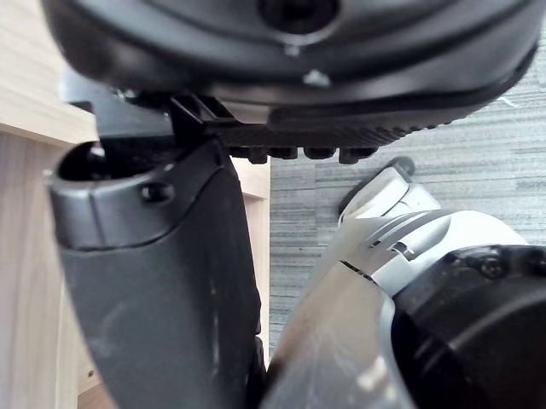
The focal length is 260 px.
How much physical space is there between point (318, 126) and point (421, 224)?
5.2cm

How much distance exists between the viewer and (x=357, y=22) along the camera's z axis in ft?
0.131

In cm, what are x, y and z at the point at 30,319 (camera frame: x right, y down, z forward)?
(-23.4, 10.4, 24.2)

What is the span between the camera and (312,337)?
0.070 metres

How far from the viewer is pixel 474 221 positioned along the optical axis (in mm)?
86

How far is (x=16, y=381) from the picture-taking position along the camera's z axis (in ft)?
0.792

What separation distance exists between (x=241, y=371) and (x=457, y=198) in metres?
0.649

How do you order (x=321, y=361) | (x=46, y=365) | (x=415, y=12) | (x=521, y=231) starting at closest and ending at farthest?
(x=415, y=12) → (x=321, y=361) → (x=46, y=365) → (x=521, y=231)

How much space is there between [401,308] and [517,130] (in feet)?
2.317

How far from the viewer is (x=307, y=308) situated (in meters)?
0.095

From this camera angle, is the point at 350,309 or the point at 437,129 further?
the point at 437,129

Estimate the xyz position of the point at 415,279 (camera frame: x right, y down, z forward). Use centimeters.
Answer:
(4.0, 2.0, 7.5)

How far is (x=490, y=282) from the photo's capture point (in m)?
0.057

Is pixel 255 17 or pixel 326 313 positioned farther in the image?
pixel 326 313

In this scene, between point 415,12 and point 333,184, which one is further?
point 333,184

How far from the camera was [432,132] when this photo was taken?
595mm

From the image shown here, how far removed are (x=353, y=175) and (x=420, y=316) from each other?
2.012 ft

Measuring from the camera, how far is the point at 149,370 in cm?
5.3

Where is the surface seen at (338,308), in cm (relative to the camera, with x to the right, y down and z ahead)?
(1.7, 2.8, 7.4)

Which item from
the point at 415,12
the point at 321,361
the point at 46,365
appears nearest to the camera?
the point at 415,12

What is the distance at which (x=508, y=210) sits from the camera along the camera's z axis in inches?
21.25

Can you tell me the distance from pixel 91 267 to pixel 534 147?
76.7cm

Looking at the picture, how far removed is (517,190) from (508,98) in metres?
0.203
